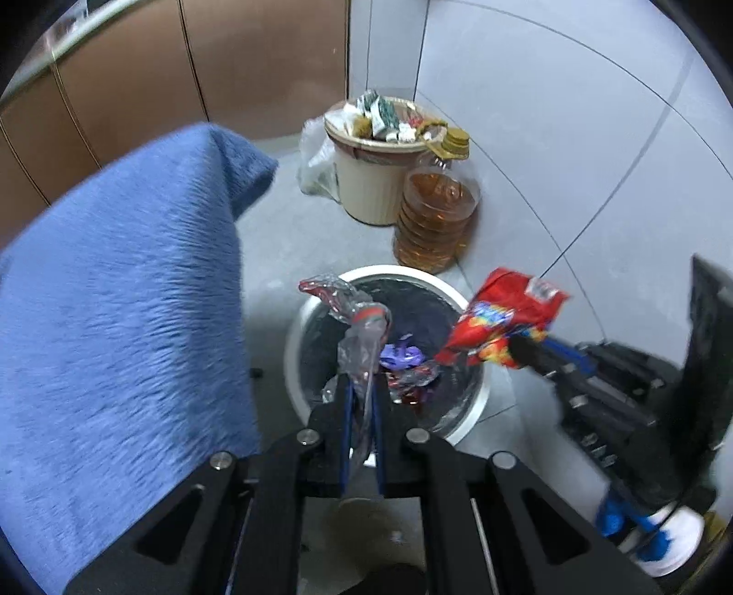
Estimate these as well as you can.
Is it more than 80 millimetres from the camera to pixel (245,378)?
Yes.
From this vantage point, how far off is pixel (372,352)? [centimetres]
12.1 centimetres.
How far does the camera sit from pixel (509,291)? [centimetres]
17.0 centimetres.
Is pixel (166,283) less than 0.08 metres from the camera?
No.
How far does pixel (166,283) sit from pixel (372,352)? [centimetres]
11.0 centimetres.
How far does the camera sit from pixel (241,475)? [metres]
0.065 metres.
